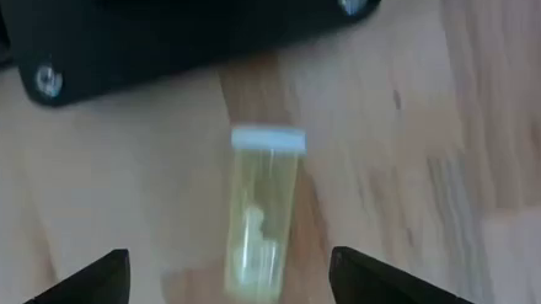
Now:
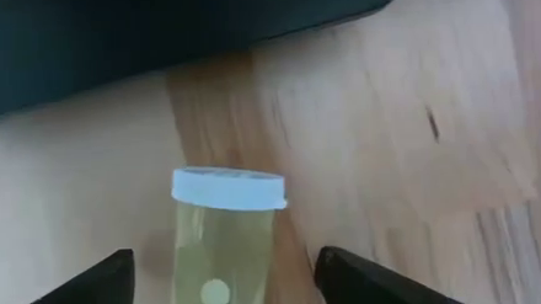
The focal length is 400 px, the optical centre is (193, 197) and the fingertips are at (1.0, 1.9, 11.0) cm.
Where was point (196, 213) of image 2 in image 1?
[246, 161]
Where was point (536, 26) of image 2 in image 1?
[462, 39]
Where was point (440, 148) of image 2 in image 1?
[402, 115]
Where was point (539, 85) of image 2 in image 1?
[464, 76]
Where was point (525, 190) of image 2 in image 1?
[457, 143]
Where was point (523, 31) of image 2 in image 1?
[454, 42]
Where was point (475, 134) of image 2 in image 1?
[424, 106]
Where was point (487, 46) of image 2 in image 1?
[432, 50]
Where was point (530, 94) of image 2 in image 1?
[460, 84]
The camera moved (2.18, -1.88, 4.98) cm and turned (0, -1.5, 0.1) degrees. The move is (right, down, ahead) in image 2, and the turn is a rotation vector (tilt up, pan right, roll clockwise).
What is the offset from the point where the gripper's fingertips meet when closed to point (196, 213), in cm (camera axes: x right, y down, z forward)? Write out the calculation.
Match in image 1: (246, 161)
Lens distortion: small
Corrected for the turn = (246, 161) rotated by (0, 1.5, -0.1) degrees = (257, 161)
Parallax in x = 257 - 196 = 61 px
Pixels from centre = 257 - 193 = 64 px
Depth = (focal length * move right - pixels from centre * move ahead) / parallax = (400 * 2.18 - 64 * 4.98) / 61 = (872 - 318.72) / 61 = 553.28 / 61 = 9.1 cm
Right of the camera = (x - centre x) * depth / focal length = (196 - 193) * 9.1 / 400 = 0.1 cm
Down from the camera = (y - centre y) * depth / focal length = (213 - 197) * 9.1 / 400 = 0.4 cm
Offset = (right, down, depth) - fingertips = (0.1, 0.4, 9.1) - (1.0, 1.9, 11.0) = (-0.9, -1.5, -1.9) cm
Between the fingers? no
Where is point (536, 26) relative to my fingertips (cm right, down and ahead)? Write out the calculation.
Match in image 1: (462, 39)
Lens distortion: small
Corrected for the turn = (462, 39) rotated by (0, 1.5, -0.1) degrees = (477, 36)
Parallax in x = 477 - 536 = -59 px
Pixels from centre = 477 - 193 = 284 px
Depth = (focal length * move right - pixels from centre * move ahead) / parallax = (400 * 2.18 - 284 * 4.98) / (-59) = (872 - 1414.32) / (-59) = -542.32 / (-59) = 9.2 cm
Right of the camera = (x - centre x) * depth / focal length = (536 - 193) * 9.2 / 400 = 7.9 cm
Down from the camera = (y - centre y) * depth / focal length = (26 - 197) * 9.2 / 400 = -3.9 cm
Offset = (right, down, depth) - fingertips = (7.9, -3.9, 9.2) - (1.0, 1.9, 11.0) = (6.9, -5.8, -1.8) cm
Between the fingers? no
